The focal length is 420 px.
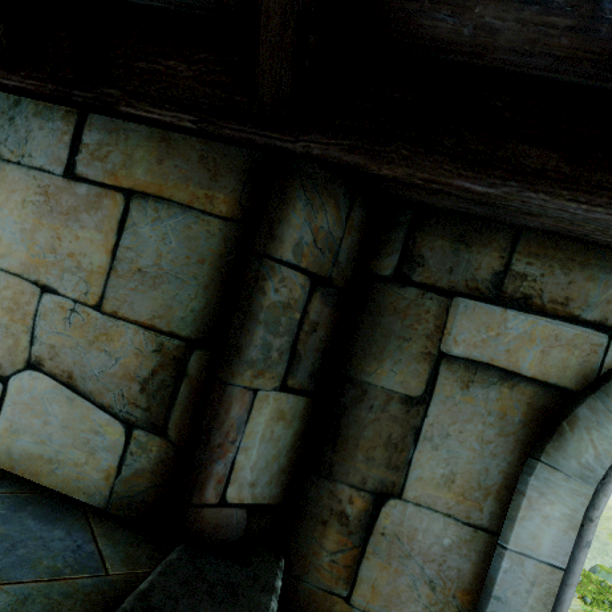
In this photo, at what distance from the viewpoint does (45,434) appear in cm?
161

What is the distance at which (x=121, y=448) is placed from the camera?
1.57 m

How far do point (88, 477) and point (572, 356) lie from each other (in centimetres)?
193

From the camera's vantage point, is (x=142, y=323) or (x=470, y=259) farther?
(x=470, y=259)

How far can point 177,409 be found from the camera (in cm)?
156

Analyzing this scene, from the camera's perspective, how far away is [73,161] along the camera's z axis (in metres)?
1.71

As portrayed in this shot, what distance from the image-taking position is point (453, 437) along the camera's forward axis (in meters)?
1.67

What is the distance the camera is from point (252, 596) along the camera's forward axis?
1.27 meters

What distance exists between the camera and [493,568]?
1589mm

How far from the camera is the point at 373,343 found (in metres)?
1.74

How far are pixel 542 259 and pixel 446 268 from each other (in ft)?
1.15

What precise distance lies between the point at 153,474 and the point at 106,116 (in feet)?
4.62

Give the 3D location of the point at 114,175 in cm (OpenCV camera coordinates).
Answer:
(-75, -50, 168)

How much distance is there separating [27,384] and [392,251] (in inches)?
61.9

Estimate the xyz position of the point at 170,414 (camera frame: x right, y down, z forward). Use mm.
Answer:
(-515, 418, 1556)

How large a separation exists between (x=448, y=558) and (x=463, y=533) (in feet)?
0.39

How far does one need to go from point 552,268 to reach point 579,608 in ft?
114

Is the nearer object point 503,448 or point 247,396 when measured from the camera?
point 247,396

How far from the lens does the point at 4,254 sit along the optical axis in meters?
1.71

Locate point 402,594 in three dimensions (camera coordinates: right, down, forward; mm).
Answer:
(390, 1164, 1623)
